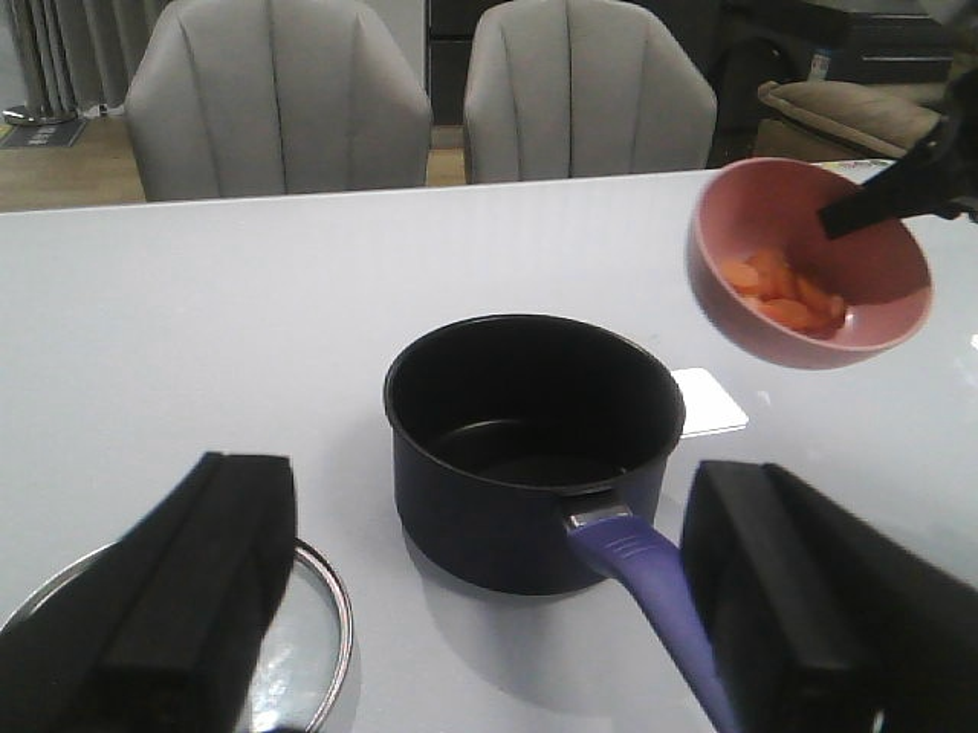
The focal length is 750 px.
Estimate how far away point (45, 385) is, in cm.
55.8
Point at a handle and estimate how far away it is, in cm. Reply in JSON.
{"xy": [622, 548], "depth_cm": 32.1}
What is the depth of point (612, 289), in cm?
73.1
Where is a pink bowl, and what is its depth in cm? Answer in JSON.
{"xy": [761, 202], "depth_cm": 45.5}
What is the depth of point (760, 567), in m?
0.085
